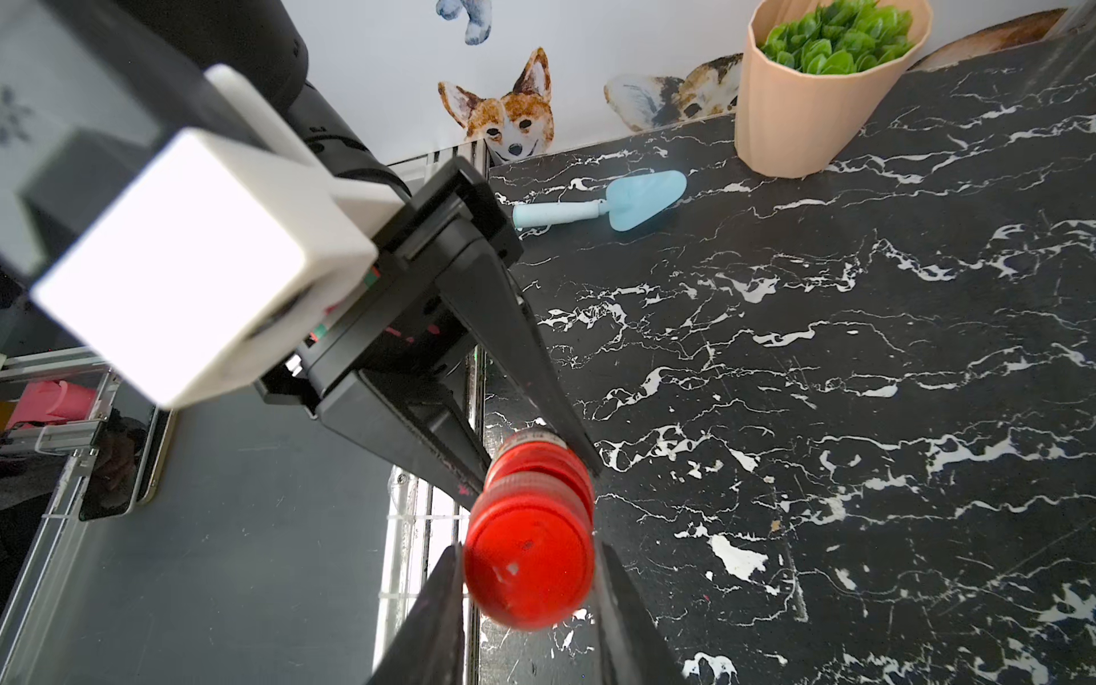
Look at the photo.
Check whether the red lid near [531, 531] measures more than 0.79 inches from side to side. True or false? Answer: True.
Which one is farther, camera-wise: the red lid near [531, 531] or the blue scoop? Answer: The blue scoop.
